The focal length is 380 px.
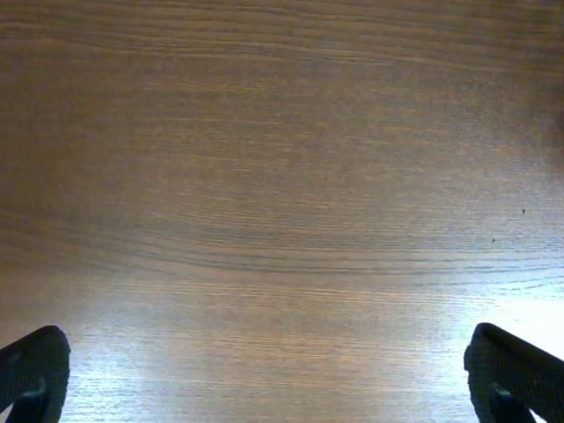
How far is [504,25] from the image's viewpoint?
267 millimetres

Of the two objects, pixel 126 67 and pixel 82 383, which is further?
pixel 82 383

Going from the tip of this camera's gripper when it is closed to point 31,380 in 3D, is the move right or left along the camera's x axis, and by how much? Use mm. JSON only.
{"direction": "left", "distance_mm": 50}

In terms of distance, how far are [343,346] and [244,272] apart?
107 mm

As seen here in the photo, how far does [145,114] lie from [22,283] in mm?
178

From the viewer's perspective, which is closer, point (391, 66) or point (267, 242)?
point (391, 66)

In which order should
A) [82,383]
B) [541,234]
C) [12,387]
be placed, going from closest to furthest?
[12,387] → [541,234] → [82,383]

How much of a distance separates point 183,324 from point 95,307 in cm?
7.5

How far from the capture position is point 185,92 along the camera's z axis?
279 millimetres

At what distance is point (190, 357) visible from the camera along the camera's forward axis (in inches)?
13.00

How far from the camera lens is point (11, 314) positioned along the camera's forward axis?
322mm

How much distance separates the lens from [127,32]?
27.0 cm

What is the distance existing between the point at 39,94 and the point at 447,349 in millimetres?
385

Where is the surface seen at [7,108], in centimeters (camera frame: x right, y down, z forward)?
(-20.5, -7.7, 28.3)

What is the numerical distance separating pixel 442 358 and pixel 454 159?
0.173 meters

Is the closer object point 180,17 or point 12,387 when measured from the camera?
point 12,387

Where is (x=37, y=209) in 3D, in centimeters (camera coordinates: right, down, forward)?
(-19.4, -0.1, 30.1)

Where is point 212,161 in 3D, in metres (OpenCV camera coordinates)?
(-0.053, -0.038, 0.291)

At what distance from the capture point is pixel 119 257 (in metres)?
0.309

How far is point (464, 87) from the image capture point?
0.909 ft

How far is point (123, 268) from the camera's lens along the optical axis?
1.022ft

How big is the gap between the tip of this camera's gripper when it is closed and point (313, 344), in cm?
24.7

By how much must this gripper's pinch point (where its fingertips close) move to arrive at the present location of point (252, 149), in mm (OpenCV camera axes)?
(-22, -81, 193)

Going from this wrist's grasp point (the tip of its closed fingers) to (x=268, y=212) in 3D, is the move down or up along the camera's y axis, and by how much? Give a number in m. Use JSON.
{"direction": "up", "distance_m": 0.034}

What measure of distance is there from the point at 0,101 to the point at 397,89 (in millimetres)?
294

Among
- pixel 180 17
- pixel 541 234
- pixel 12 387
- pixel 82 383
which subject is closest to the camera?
pixel 12 387

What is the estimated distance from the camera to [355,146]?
0.943 feet
